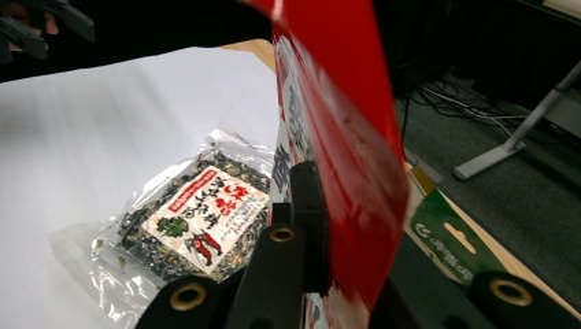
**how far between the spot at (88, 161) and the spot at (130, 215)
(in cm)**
13.4 cm

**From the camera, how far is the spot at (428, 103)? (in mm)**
1776 mm

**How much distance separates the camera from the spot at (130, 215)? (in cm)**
34.3 cm

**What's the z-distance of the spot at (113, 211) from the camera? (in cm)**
36.3 cm

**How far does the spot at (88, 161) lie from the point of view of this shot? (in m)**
0.411 m

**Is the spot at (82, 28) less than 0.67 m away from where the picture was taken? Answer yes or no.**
Yes

